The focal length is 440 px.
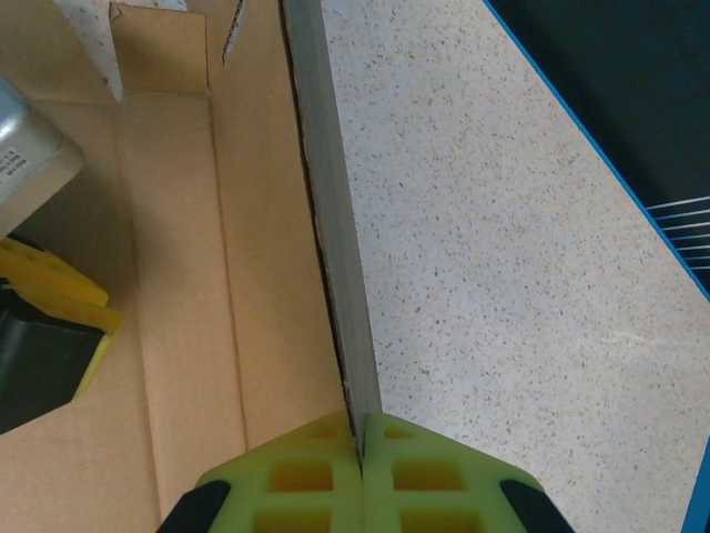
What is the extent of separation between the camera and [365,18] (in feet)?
1.020

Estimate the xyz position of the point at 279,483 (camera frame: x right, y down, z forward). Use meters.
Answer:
(-0.013, 0.035, 0.071)

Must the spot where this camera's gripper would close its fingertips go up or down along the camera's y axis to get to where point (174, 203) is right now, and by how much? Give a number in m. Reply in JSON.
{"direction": "up", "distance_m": 0.073}

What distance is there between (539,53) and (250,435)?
0.403 meters

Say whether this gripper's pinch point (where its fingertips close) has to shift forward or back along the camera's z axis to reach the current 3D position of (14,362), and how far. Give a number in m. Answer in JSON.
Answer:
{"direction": "forward", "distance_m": 0.055}

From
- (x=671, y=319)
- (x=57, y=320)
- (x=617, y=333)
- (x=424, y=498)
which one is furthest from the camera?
(x=671, y=319)

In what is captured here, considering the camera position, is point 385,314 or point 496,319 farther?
point 496,319

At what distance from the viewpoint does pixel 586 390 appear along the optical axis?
1.332 feet

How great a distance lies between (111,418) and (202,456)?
0.176 feet

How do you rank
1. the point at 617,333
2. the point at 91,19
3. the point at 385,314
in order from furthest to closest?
the point at 617,333 > the point at 385,314 > the point at 91,19

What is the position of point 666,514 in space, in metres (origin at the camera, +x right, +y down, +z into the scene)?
(0.329, 0.259, 0.457)

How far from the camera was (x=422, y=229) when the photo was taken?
1.072ft

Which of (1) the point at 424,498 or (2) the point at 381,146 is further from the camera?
(2) the point at 381,146

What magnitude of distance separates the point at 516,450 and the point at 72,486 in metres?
0.317

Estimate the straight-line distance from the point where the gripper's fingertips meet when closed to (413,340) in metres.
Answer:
0.230

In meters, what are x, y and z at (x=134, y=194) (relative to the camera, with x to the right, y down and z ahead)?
(-0.122, -0.042, 0.238)

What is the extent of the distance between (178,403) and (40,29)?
203mm

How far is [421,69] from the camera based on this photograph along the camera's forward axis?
332 mm

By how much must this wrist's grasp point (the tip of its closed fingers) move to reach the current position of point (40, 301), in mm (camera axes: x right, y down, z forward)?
(-120, -23, 68)

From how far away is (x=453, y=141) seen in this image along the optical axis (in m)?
0.344

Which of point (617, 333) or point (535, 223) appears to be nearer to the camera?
point (535, 223)

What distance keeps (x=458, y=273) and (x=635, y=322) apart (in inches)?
9.39

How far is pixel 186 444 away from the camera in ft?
0.798

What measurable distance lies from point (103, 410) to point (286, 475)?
20.4 cm

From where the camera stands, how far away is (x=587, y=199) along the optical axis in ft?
1.369

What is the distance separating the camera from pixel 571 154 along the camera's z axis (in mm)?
409

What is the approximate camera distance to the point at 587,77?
394 millimetres
